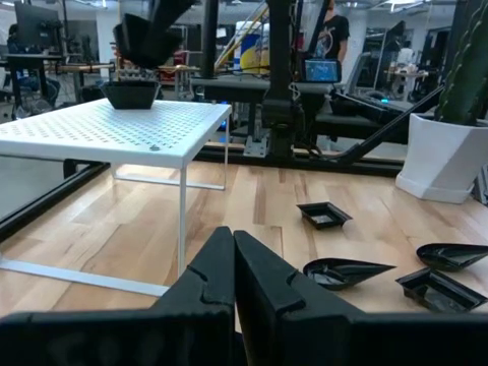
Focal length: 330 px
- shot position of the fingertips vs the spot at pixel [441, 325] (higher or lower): higher
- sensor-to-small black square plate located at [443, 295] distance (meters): 0.359
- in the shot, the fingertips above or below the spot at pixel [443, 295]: above
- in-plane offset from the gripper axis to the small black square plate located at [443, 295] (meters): right: 0.251 / down: 0.180
